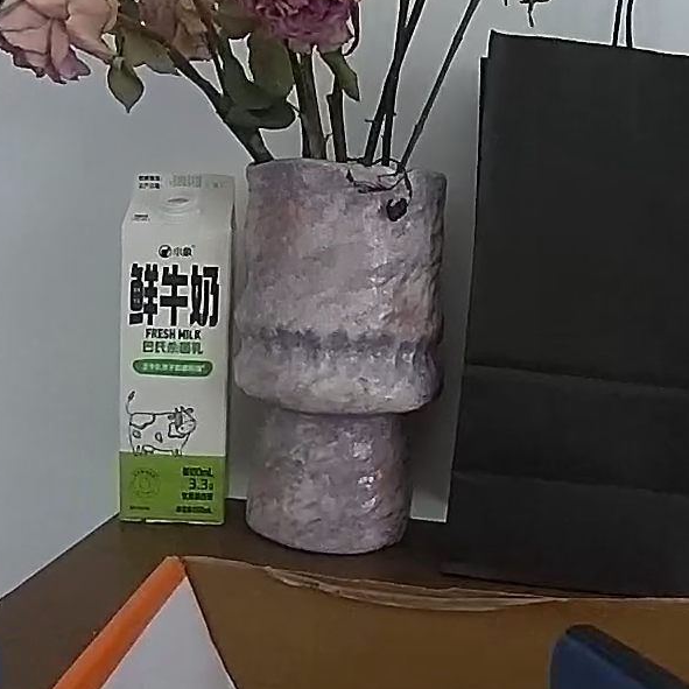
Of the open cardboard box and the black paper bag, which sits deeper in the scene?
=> The black paper bag
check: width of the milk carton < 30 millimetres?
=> No
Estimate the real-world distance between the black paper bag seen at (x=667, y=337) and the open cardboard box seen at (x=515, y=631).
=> Approximately 235 millimetres
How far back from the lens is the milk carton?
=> Approximately 568 millimetres
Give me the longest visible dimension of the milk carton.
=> Approximately 238 millimetres
